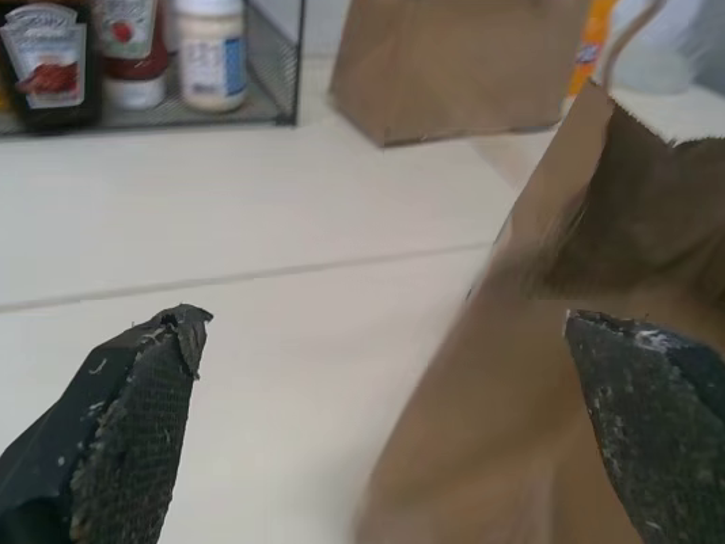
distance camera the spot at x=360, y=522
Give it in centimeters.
21.0 cm
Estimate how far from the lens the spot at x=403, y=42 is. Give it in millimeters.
435 mm
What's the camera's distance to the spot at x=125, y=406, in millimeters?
67 mm
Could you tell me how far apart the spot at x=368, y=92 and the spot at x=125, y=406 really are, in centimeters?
45.2 cm
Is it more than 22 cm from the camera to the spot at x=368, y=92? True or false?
true
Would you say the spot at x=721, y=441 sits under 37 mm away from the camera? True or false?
false
